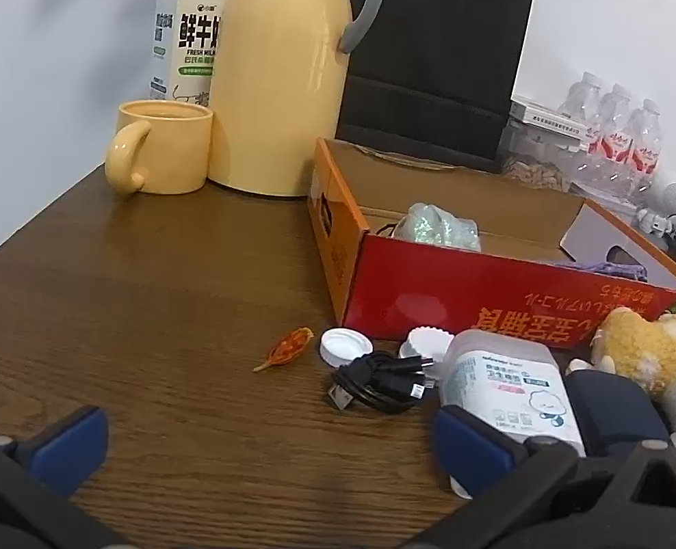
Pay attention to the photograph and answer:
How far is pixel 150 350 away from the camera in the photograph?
0.268m

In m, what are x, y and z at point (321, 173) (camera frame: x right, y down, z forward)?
(-0.013, -0.086, 0.429)

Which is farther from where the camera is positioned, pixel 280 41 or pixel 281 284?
pixel 280 41

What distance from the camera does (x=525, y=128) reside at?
1.988 ft

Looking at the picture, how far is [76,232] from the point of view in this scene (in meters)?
0.368

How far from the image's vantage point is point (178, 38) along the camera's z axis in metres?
0.509

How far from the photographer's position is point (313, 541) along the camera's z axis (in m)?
0.187

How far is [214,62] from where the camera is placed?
1.609 feet

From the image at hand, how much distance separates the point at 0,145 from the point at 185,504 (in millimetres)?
820

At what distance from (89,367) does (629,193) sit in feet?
2.672

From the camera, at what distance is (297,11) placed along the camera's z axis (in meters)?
0.439

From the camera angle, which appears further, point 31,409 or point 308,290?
point 308,290

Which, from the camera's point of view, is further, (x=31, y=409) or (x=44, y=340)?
(x=44, y=340)

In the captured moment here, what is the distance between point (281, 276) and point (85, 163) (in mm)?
561

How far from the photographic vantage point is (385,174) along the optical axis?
0.511 metres

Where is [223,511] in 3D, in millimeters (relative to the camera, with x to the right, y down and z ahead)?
(-45, 97, 190)

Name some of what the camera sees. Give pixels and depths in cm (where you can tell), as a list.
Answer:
- yellow mug (160,150): 44.6 cm
- black cable (379,382)
- yellow jug (276,61): 45.6 cm
- milk carton (187,33): 51.2 cm
- black paper bag (440,47): 59.4 cm
- dried orange petal (287,348): 28.1 cm

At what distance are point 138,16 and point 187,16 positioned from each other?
22.3 centimetres
